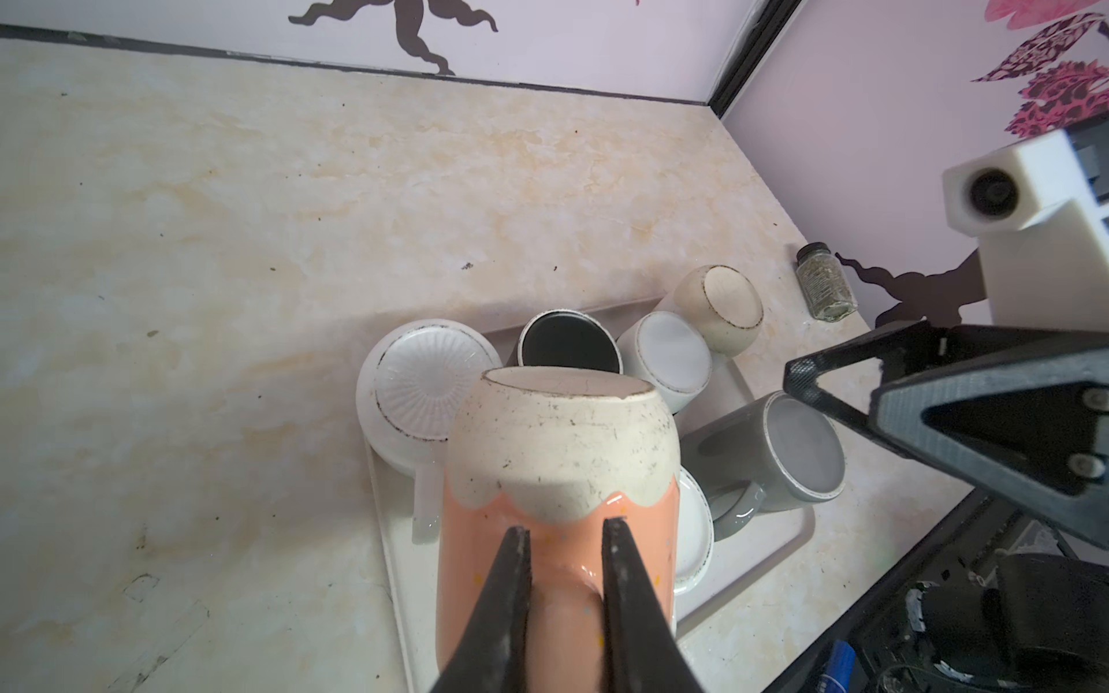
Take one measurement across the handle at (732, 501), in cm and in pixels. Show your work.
Real size ≈ 3.5 cm
Edge pixels: (724, 487), (745, 525)
Size in the image = sqrt((745 - 724)^2 + (525 - 487)^2) = 43 px
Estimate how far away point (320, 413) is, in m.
0.296
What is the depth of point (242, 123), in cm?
39.3
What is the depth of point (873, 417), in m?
0.143
